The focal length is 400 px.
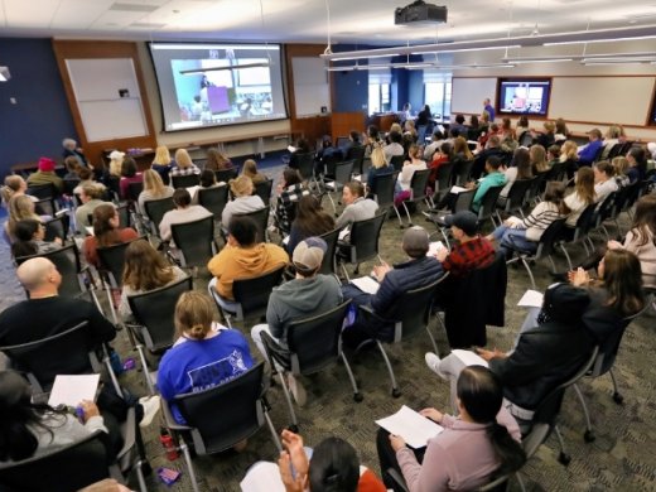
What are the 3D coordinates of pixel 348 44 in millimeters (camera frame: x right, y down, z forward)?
(778, -7199, 14251)

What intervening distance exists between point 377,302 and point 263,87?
10.8 metres

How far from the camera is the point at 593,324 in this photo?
210 cm

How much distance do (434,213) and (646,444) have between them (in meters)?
3.73

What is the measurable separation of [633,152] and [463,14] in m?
3.78

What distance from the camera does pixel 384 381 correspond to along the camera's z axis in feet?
10.2

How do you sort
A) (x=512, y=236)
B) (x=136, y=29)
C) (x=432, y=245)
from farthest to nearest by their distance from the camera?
(x=136, y=29) > (x=512, y=236) > (x=432, y=245)

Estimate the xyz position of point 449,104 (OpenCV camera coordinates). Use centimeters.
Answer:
(515, -597, 1640)

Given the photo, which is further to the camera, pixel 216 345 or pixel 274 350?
pixel 274 350

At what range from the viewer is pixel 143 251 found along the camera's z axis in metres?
2.89

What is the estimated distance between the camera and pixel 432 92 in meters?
17.1

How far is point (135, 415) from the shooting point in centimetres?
214

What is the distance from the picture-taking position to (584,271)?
9.22 ft

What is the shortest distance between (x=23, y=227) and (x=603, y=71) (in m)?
13.3

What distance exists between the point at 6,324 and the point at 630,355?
4508 millimetres

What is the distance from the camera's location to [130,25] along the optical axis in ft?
24.3

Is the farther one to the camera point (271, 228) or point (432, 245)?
point (271, 228)

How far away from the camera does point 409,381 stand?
3.09 m

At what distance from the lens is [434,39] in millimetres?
11878

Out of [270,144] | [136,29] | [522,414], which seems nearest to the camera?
[522,414]

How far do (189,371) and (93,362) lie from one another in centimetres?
106

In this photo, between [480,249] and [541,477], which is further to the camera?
[480,249]

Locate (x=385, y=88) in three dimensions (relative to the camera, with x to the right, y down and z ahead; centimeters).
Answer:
(252, -680, 1712)
